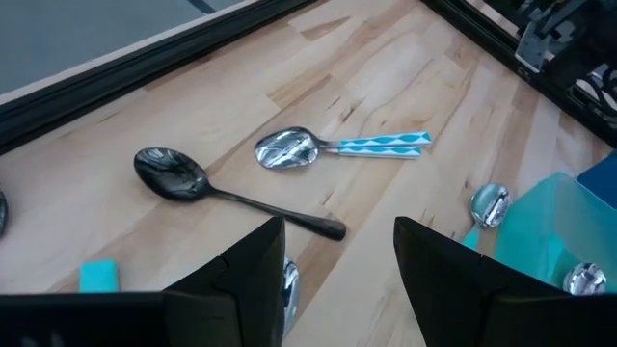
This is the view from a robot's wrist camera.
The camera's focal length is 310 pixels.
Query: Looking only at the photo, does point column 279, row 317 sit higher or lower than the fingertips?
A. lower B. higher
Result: A.
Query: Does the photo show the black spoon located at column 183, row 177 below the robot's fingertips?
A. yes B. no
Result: B.
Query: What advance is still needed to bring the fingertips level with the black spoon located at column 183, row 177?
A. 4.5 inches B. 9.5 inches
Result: A.
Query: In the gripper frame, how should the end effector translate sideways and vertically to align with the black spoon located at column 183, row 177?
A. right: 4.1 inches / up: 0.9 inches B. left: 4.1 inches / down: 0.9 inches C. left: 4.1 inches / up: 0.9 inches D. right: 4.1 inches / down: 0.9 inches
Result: B.
